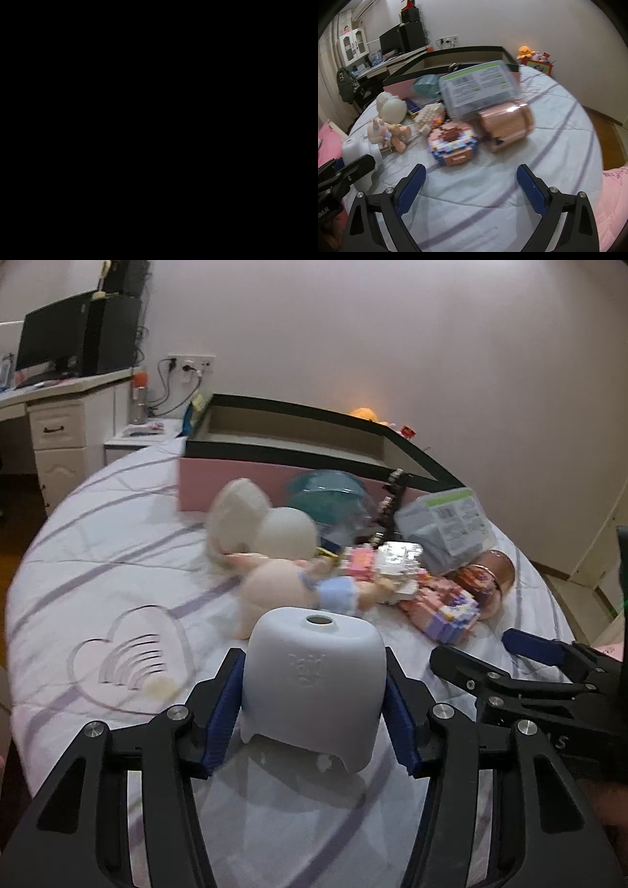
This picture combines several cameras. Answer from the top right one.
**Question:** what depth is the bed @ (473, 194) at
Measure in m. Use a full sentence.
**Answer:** Seen from the camera, the bed @ (473, 194) lies at a depth of 0.100m.

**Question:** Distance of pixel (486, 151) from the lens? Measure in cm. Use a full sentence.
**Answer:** The camera sees pixel (486, 151) at a depth of 13.0cm.

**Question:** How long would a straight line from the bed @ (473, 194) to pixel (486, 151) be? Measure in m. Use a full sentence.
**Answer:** The vector from the bed @ (473, 194) to pixel (486, 151) has a length of 0.049m.

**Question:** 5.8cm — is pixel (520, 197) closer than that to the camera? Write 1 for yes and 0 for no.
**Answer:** 0

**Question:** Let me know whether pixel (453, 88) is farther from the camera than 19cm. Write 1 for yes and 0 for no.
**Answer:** 0

